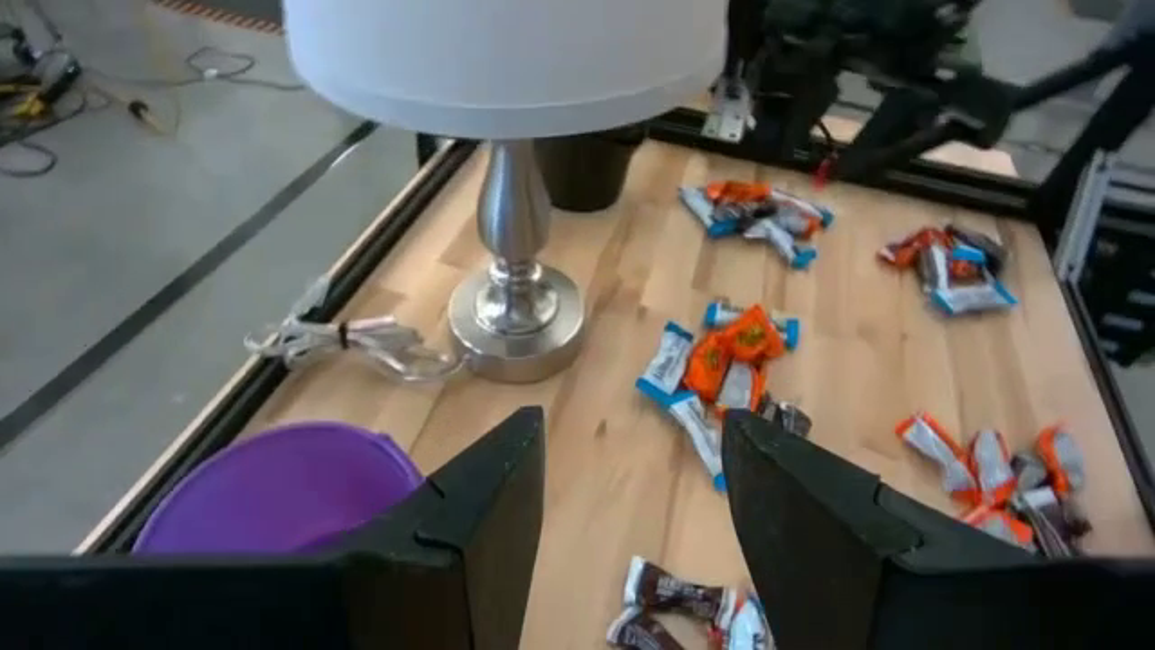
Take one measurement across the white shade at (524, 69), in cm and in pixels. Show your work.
Physical size ≈ 21.8 cm
Endpoints: (298, 69), (719, 69)
Size in pixels = 719 - 298 = 421 px
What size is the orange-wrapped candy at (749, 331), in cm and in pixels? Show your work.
Physical size ≈ 4.6 cm
Endpoints: (742, 317), (763, 359)
Size in pixels = √((763 - 742)² + (359 - 317)²) = 47 px
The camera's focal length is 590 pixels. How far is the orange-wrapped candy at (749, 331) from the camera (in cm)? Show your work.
Depth = focal length × physical size / size in pixels = 590 × 4.6 / 47 = 57.7 cm
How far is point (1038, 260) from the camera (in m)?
0.695
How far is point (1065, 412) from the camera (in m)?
0.543
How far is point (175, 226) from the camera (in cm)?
194.0
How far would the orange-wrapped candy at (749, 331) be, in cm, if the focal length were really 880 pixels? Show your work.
Depth = focal length × physical size / size in pixels = 880 × 4.6 / 47 = 86.1 cm
